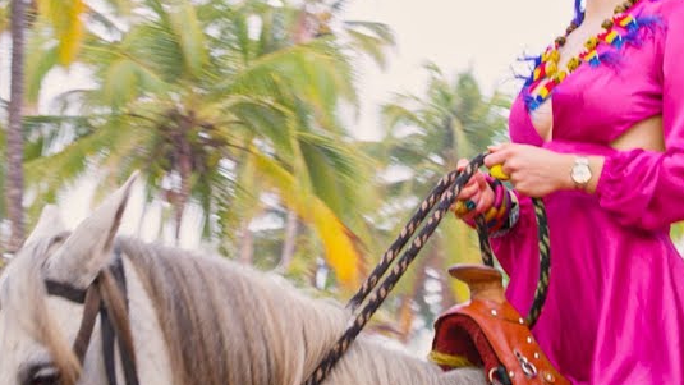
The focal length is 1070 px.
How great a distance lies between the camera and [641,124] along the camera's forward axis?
2.61 m

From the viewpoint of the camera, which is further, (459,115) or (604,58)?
(459,115)

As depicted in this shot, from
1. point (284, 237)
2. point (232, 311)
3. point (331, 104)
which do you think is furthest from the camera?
point (284, 237)

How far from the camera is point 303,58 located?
65.2 ft

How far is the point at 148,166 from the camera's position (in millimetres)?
20169

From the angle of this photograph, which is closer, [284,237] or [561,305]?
[561,305]

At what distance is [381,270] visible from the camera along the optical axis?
8.66 feet

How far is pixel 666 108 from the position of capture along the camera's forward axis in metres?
2.51

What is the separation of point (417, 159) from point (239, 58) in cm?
1372

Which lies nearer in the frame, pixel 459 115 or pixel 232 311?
pixel 232 311

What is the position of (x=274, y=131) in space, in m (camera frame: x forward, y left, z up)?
(20.08, 1.28, 1.15)

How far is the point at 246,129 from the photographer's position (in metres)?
20.5

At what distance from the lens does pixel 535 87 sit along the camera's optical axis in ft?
9.36

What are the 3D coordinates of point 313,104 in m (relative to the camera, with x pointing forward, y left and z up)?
(21.17, 0.56, 1.75)

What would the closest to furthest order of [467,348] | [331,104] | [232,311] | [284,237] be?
[232,311]
[467,348]
[331,104]
[284,237]

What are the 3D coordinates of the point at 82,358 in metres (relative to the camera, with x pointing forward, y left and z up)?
(2.10, 0.51, -0.32)

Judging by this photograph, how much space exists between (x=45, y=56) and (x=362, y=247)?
7.29 m

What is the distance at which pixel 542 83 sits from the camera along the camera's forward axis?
2822 mm

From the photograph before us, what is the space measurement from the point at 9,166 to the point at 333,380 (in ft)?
46.6

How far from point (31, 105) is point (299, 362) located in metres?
18.8

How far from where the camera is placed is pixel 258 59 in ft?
67.9

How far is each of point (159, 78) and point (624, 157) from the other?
58.0ft

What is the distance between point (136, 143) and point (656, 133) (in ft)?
58.7
